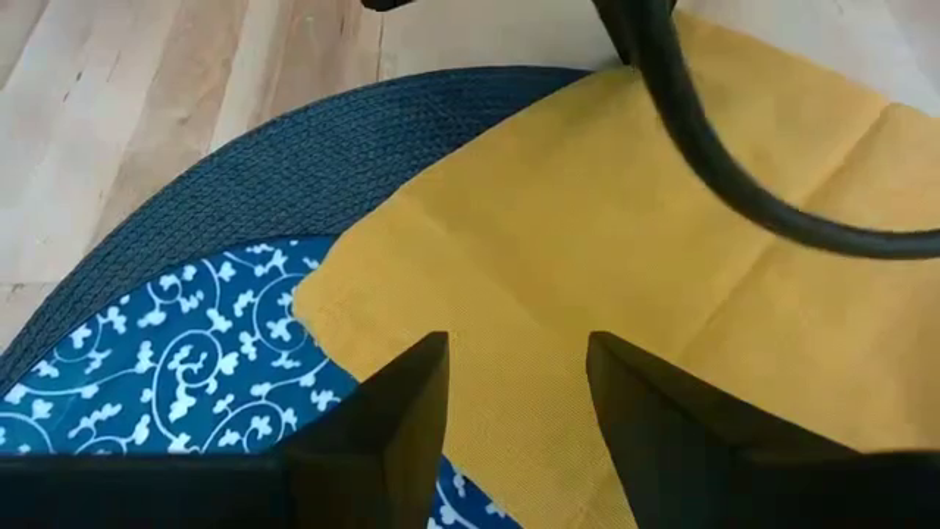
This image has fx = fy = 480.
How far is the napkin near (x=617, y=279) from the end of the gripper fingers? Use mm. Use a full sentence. The distance separating the napkin near (x=617, y=279) from the fingertips is 71 mm.
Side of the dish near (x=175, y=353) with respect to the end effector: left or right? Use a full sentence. Horizontally, the dish near (x=175, y=353) is offset from the gripper to the left.
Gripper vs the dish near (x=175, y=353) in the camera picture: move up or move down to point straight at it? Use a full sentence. In my own camera frame, to point at the dish near (x=175, y=353) I have to go down.
